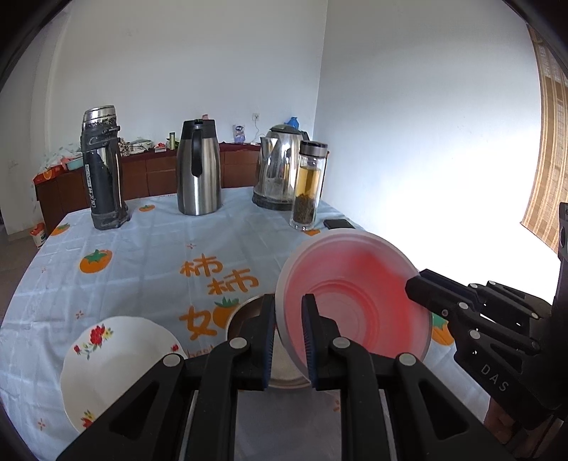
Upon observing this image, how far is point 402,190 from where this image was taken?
1.570 meters

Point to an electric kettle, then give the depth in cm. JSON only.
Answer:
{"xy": [280, 167], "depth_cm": 59.8}

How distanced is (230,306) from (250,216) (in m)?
0.320

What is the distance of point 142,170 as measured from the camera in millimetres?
1705

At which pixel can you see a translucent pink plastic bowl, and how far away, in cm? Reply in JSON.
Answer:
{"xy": [355, 294], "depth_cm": 17.4}

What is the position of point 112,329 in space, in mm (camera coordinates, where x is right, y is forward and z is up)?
(-218, 192, -107)

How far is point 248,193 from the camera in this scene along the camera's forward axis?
0.741 metres

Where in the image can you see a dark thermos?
[101, 170]

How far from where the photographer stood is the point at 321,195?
2.725 meters

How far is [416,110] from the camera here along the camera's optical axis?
1234 mm

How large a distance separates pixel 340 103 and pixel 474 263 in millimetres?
2061

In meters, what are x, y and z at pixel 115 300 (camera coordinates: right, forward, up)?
(-0.283, 0.270, -0.092)

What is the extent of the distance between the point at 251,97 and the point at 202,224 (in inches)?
90.48

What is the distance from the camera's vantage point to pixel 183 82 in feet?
5.554

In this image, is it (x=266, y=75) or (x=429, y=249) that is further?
(x=266, y=75)

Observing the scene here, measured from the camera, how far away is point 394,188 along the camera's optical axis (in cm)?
164.9

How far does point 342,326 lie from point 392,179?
1.816m

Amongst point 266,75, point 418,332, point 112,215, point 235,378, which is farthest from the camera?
point 266,75

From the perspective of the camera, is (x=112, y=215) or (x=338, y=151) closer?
(x=112, y=215)

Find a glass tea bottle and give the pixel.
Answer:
(307, 187)

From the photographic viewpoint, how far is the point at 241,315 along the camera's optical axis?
237 mm

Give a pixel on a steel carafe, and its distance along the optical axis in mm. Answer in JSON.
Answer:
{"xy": [199, 170], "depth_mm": 467}

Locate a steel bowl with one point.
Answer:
(248,315)
